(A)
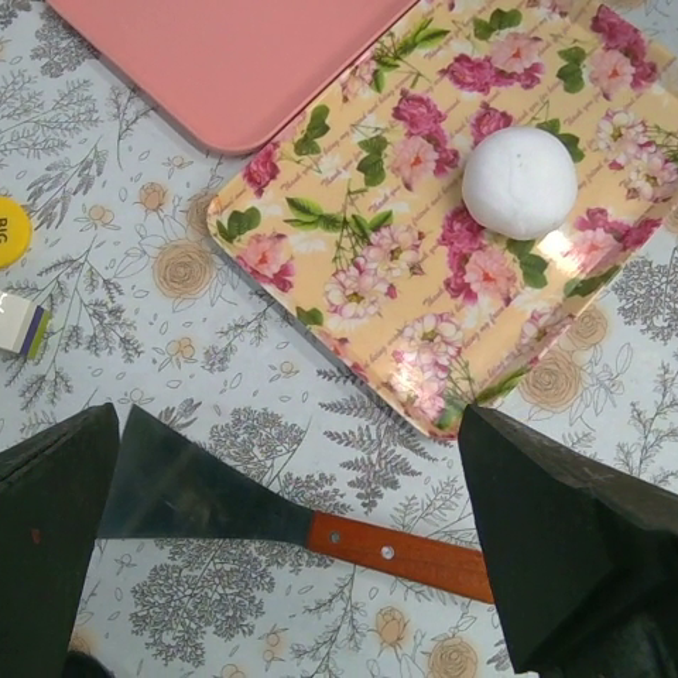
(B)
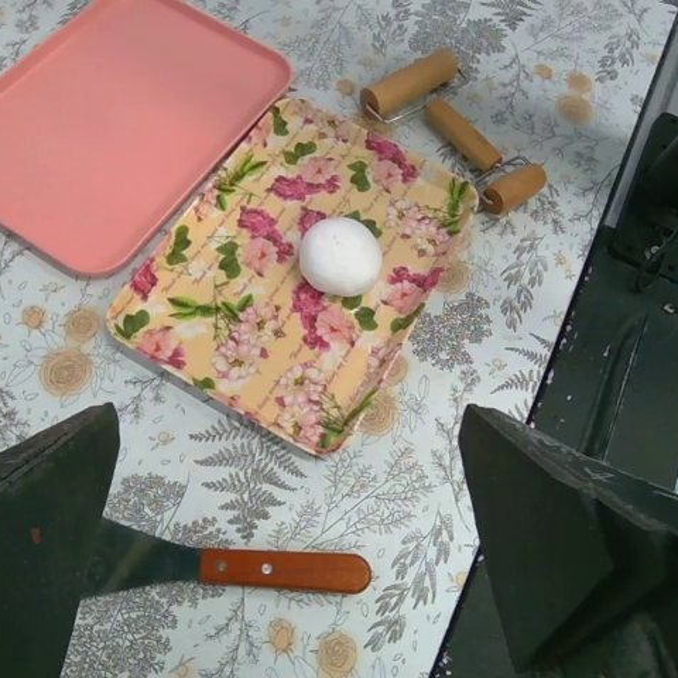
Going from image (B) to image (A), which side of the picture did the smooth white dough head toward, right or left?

Right

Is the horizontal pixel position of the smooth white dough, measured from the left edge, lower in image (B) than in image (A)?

Yes

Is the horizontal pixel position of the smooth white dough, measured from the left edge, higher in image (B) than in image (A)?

No

